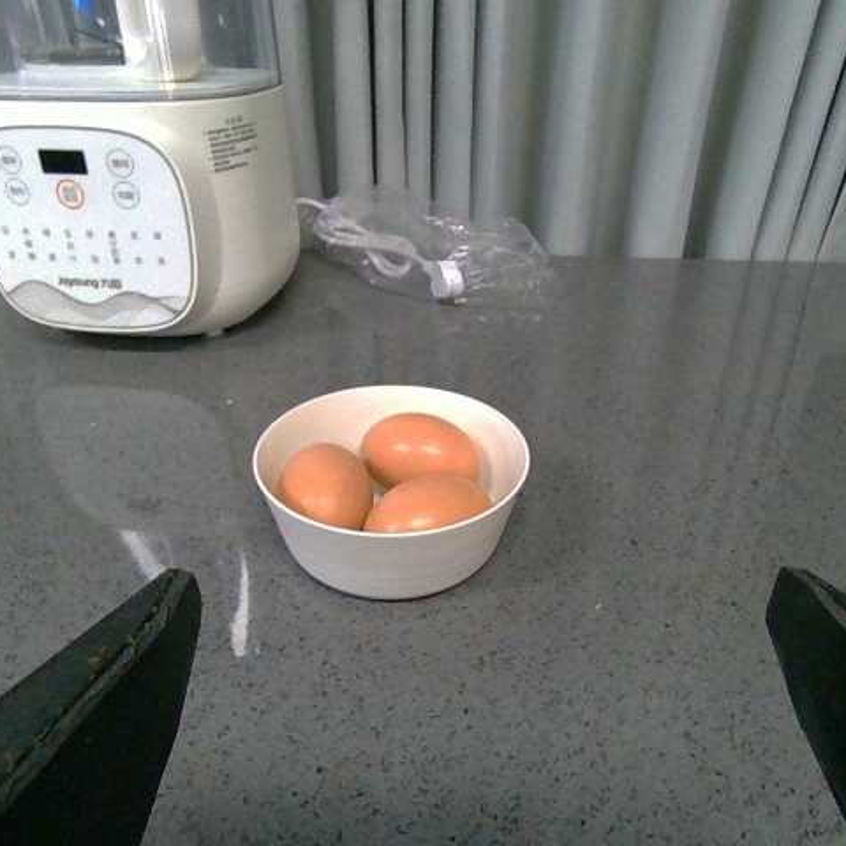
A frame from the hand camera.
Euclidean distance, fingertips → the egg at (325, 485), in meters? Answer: roughly 0.197 m
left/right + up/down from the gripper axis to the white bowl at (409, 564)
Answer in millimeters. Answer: left: 10 mm / down: 109 mm
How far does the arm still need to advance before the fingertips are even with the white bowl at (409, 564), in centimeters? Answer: roughly 13.2 cm
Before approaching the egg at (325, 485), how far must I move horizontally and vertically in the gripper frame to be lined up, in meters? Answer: left: 0.045 m / down: 0.096 m
